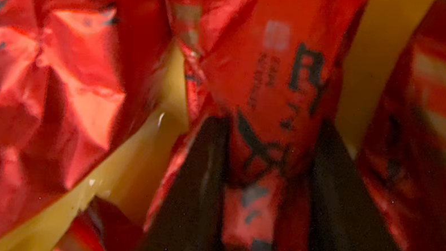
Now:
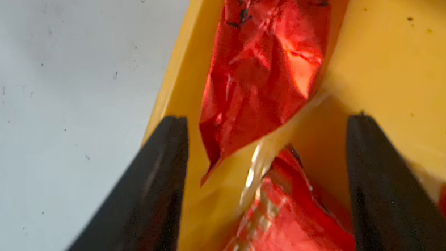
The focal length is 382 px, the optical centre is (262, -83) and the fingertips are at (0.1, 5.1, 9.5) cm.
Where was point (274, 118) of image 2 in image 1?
[54, 185]
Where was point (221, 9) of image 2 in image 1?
out of view
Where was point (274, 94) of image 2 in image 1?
[53, 151]
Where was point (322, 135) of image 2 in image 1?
[157, 167]
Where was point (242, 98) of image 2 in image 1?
out of view
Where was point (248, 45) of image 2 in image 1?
[6, 85]
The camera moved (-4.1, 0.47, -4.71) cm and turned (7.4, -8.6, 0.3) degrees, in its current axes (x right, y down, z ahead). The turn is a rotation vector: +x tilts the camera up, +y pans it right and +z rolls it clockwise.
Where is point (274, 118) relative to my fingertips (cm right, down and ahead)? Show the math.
Match in image 1: (54, 185)
Lens distortion: small
Without the rotation = (54, 185) rotated by (-7.4, 8.6, -0.3) degrees = (108, 244)
Disparity in x = 108 − 274 = -166 px
Pixels from centre = 108 − 262 = -154 px
Depth = (focal length × move right − pixels from centre × move ahead) ÷ disparity = (382 × (-4.1) − (-154) × (-4.71)) ÷ (-166) = (-1566.2 − 725.34) ÷ (-166) = -2291.54 ÷ (-166) = 13.8 cm
Right of the camera ≈ 0.5 cm
Down from the camera ≈ 6.8 cm
Offset = (right, down, depth) − fingertips = (0.5, 6.8, 13.8) − (0.1, 5.1, 9.5) = (0.4, 1.7, 4.3) cm
Between the fingers? no
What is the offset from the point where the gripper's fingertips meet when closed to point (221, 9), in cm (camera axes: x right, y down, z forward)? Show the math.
Match in image 1: out of view, so can't triangulate
Depth by eye ≈ 13.1 cm
Right of the camera ≈ -1.4 cm
Down from the camera ≈ 3.0 cm
Offset = (right, down, depth) − fingertips = (-1.4, 3.0, 13.1) − (0.1, 5.1, 9.5) = (-1.5, -2.1, 3.6) cm
Between the fingers? no
